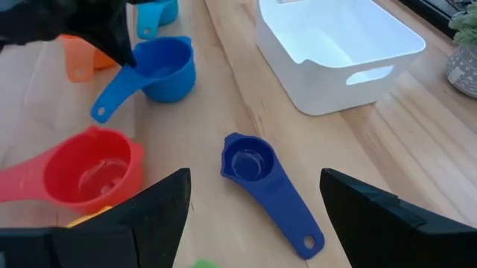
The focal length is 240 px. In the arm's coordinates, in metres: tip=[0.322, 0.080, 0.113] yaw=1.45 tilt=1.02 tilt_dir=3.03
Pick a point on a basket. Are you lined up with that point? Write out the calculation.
Basket: at (335, 59)
Where the gripper would land if lowered vertically: (250, 247)
Offset right in the image ≈ 0.140 m
Offset up in the image ≈ 0.272 m
Image right, in the arm's axes = (cos(yaw), sin(yaw)) = (cos(1.45), sin(1.45)) = (0.121, 0.993)
Image up, in the arm's axes = (-sin(yaw), cos(yaw)) = (-0.993, 0.121)
Move = offset right × image right + offset up × image up = 0.140 × (0.121, 0.993) + 0.272 × (-0.993, 0.121) = (-0.253, 0.172) m
Target = tip + move = (0.322, 0.080) + (-0.253, 0.172) = (0.069, 0.252) m
Distance to move = √((-0.253)² + 0.172²) = 0.306 m
Lined up (within 0.02 m)? 0.306 ≥ 0.02, so no
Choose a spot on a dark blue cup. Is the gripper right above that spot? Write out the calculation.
Dark blue cup: at (260, 175)
Where the gripper would land if lowered vertically: (250, 247)
Offset right in the image ≈ 0.011 m
Offset up in the image ≈ 0.066 m
Image right, in the arm's axes = (cos(yaw), sin(yaw)) = (cos(1.45), sin(1.45)) = (0.121, 0.993)
Image up, in the arm's axes = (-sin(yaw), cos(yaw)) = (-0.993, 0.121)
Move = offset right × image right + offset up × image up = 0.011 × (0.121, 0.993) + 0.066 × (-0.993, 0.121) = (-0.064, 0.019) m
Target = tip + move = (0.322, 0.080) + (-0.064, 0.019) = (0.258, 0.099) m
Distance to move = √((-0.064)² + 0.019²) = 0.067 m
Lined up (within 0.02 m)? 0.067 ≥ 0.02, so no
